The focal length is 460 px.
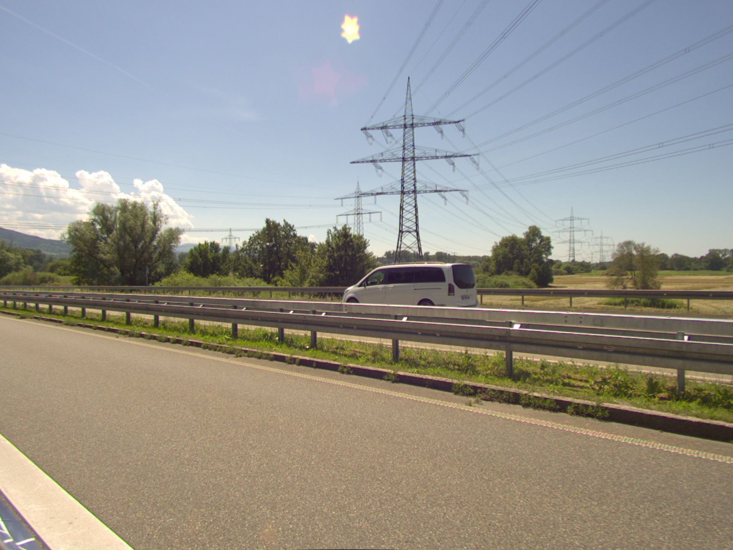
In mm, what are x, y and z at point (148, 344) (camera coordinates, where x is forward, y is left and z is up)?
(10721, 5201, -1609)

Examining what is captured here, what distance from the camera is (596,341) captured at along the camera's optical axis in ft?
18.1

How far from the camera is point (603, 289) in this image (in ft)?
60.3

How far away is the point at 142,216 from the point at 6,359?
67574mm

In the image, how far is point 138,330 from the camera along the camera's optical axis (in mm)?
12402

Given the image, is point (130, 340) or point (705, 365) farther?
point (130, 340)

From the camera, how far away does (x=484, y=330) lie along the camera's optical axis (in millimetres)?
6393

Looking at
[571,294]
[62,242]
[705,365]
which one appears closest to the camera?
[705,365]

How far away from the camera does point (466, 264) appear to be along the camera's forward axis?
14.2 m

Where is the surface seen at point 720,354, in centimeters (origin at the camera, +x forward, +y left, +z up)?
(489, -368, -80)

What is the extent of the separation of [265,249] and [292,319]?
63.8 meters

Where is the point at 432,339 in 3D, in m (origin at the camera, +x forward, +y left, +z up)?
(6.90, -0.99, -0.95)

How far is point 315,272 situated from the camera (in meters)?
41.7

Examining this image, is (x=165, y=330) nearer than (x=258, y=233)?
Yes

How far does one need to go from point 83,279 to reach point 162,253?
1533 cm

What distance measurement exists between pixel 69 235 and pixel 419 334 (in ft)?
251

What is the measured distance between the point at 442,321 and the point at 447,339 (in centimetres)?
84

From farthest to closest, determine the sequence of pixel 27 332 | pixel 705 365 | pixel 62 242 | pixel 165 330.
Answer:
1. pixel 62 242
2. pixel 27 332
3. pixel 165 330
4. pixel 705 365

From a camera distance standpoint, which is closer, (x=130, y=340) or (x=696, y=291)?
(x=130, y=340)

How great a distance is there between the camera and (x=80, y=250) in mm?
70049

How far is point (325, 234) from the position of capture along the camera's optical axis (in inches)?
1678

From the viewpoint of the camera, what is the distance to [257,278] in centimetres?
6959

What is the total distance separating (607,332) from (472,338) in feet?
5.57
